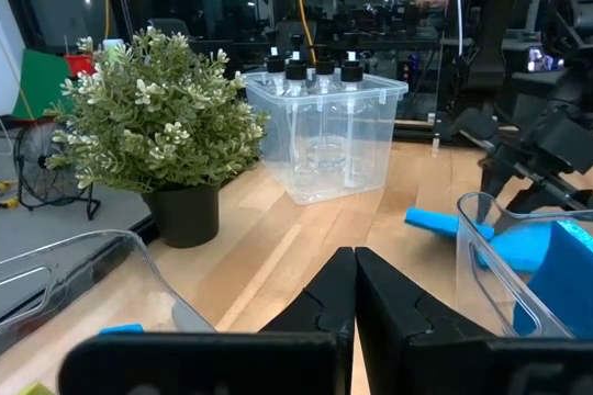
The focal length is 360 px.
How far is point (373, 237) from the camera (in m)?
0.42
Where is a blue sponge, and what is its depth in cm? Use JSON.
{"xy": [590, 289], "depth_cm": 19.5}
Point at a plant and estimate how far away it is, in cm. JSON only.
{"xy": [163, 133], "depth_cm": 30.1}
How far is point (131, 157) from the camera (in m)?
0.31
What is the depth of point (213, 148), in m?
0.34
